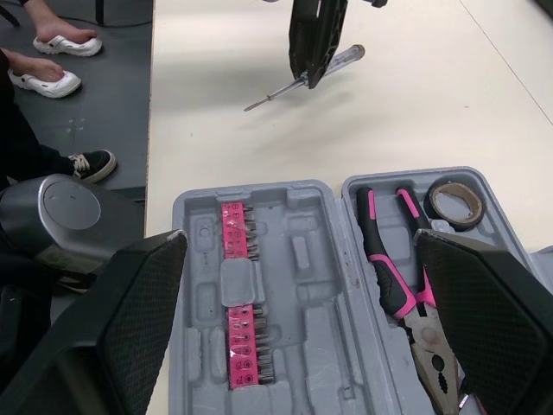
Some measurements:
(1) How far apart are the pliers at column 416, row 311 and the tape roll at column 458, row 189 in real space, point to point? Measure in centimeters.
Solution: The distance is about 11.2 centimeters.
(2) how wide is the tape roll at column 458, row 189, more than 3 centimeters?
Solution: yes
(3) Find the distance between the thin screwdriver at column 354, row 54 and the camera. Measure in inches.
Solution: About 13.1 inches from the camera.
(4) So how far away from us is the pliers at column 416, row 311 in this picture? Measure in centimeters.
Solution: Somewhere near 21.6 centimeters.
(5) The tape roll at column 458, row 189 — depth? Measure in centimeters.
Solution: The tape roll at column 458, row 189 sits about 26.9 centimeters away.
